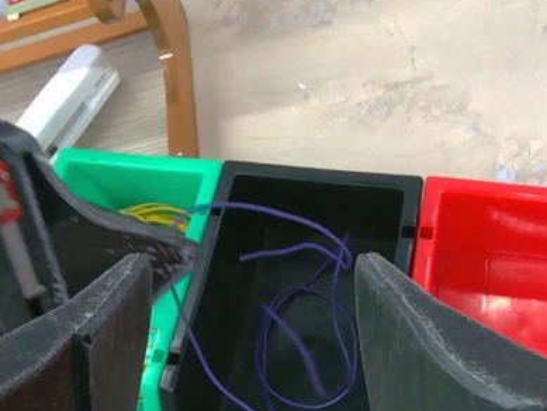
The distance from the camera to the point at 253,173 is 368 millimetres.
The distance from the camera to the point at 196,79 is 524 millimetres.
The distance from the camera to the point at 308,265 is 416 millimetres.
The distance from the camera to the point at 100,97 is 498 millimetres.
The distance from the camera to the point at 335,137 is 462 millimetres.
The distance from the camera to the point at 18,268 is 188 millimetres.
